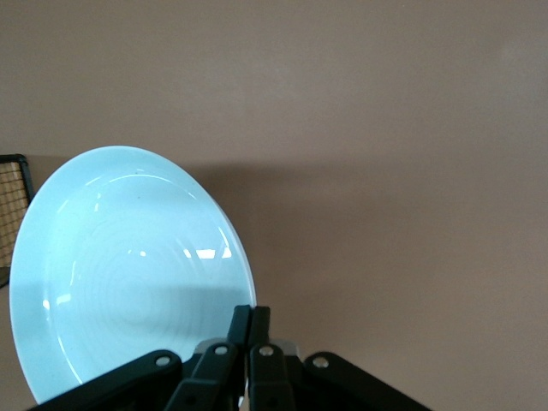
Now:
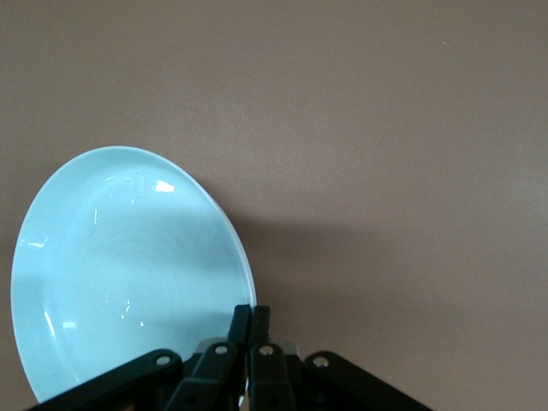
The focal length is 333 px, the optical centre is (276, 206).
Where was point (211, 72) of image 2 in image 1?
[268, 50]
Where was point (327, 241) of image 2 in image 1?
[346, 136]
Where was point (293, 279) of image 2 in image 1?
[329, 161]
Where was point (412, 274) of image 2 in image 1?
[395, 148]
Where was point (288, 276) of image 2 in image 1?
[327, 160]
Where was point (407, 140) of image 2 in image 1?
[385, 71]
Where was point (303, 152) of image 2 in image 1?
[326, 88]
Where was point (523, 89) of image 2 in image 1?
[454, 25]
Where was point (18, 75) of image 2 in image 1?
[166, 72]
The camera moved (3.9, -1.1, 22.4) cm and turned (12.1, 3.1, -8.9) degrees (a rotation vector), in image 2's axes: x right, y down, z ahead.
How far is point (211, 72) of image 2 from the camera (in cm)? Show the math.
In image 1: (268, 50)
Lens distortion: small
With the camera's turn undone = (268, 50) rotated by (-12.1, -3.1, 8.9) degrees = (268, 128)
Disparity in x = 268 - 211 = 57 px
Pixels from centre = 268 - 276 = -8 px
Depth = (focal length * move right - pixels from centre * move ahead) / disparity = (333 * 3.9 - (-8) * 22.4) / 57 = (1298.7 - (-179.2)) / 57 = 1477.9 / 57 = 25.9 cm
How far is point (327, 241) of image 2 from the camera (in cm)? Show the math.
In image 1: (346, 136)
Lens distortion: small
With the camera's turn undone = (346, 136) rotated by (-12.1, -3.1, 8.9) degrees = (331, 217)
Disparity in y = 217 - 241 = -24 px
Pixels from centre = 217 - 206 = 11 px
Depth = (focal length * move down - pixels from centre * move ahead) / disparity = (333 * (-1.1) - 11 * 22.4) / (-24) = (-366.3 - 246.4) / (-24) = -612.7 / (-24) = 25.5 cm
